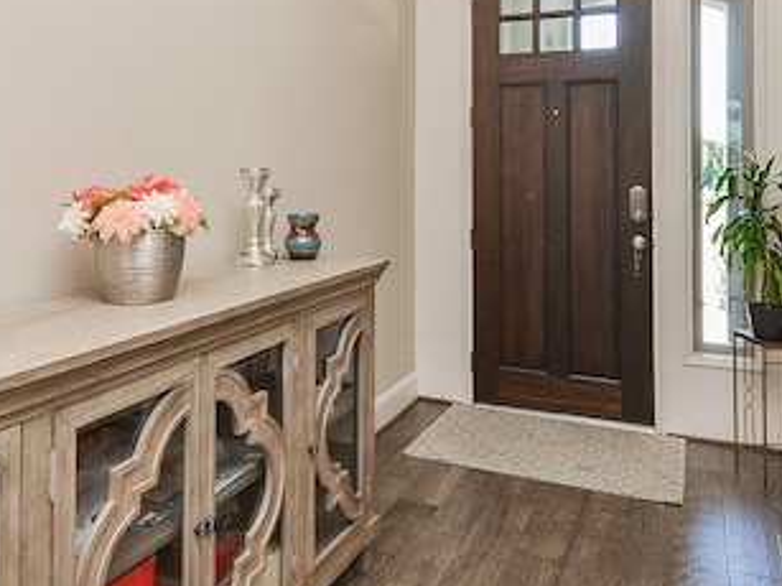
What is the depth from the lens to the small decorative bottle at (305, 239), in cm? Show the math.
Opposite edges: (302, 212), (302, 261)
Physical size across the view ~ 15.2 cm
Size in the image = 261 - 212 = 49 px
Focal length ~ 760 px
Depth = focal length * physical size / size in the image = 760 * 15.2 / 49 = 235.8 cm
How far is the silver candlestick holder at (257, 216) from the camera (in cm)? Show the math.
Opposite edges: (259, 166), (260, 266)
Physical size across the view ~ 30.6 cm
Size in the image = sqrt((260 - 259)**2 + (266 - 166)**2) = 100 px
Depth = focal length * physical size / size in the image = 760 * 30.6 / 100 = 232.6 cm
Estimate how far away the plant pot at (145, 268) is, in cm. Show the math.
Opposite edges: (92, 258), (184, 258)
Physical size across the view ~ 19.4 cm
Size in the image = 184 - 92 = 92 px
Depth = focal length * physical size / size in the image = 760 * 19.4 / 92 = 160.3 cm
